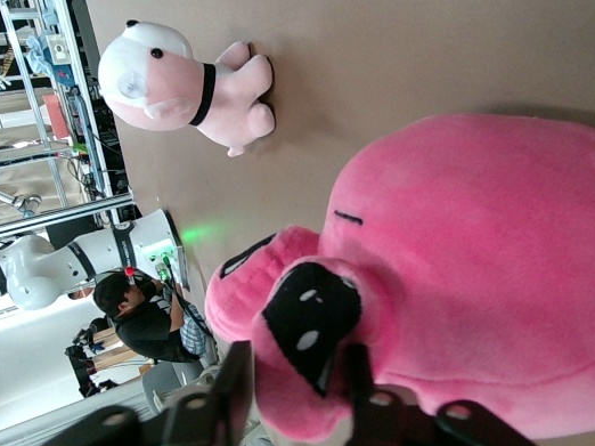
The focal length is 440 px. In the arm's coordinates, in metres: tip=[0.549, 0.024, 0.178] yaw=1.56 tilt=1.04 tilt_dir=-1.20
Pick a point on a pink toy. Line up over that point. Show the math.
Pink toy: pixel (154, 83)
Going straight down, the gripper lands at: (569, 231)
Offset right in the picture ≈ -0.354 m
Offset up in the picture ≈ 0.045 m
Picture right, in the arm's axes = (cos(yaw), sin(yaw)) = (cos(1.56), sin(1.56)) = (0.011, 1.000)
Picture up, in the arm's axes = (-sin(yaw), cos(yaw)) = (-1.000, 0.011)
Move = offset right · picture right + offset up · picture up = -0.354 · (0.011, 1.000) + 0.045 · (-1.000, 0.011) = (-0.049, -0.354) m
Target = tip + move = (0.549, 0.024) + (-0.049, -0.354) = (0.500, -0.330) m
Length of the move = √((-0.049)² + (-0.354)²) = 0.357 m
Already lined up (within 0.02 m)? 0.357 ≥ 0.02, so no
